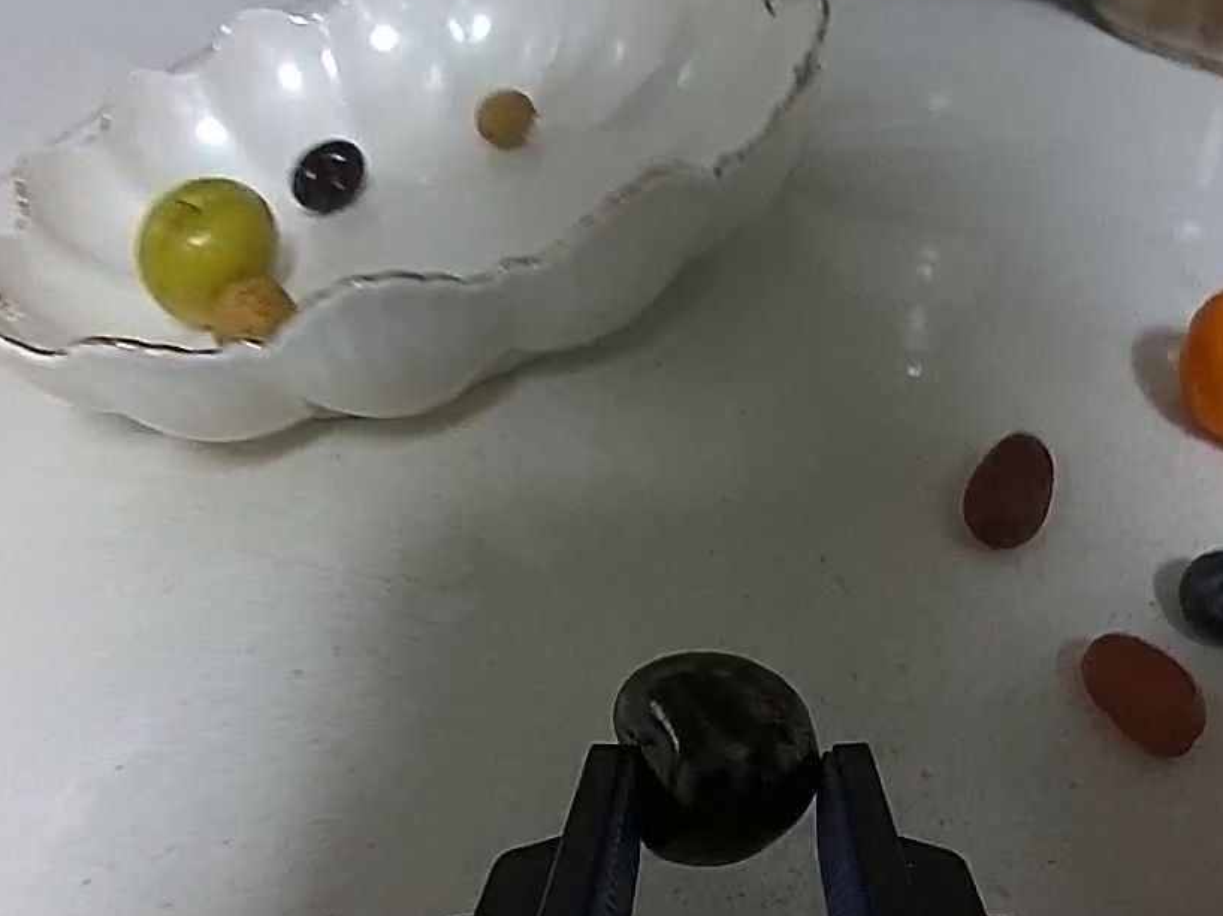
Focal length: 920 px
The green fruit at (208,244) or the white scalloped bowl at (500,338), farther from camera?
green fruit

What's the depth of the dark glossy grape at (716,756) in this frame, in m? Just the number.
0.114

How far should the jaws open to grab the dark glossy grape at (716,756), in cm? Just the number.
2.3

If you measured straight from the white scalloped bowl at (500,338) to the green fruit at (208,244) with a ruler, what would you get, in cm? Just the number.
12.0

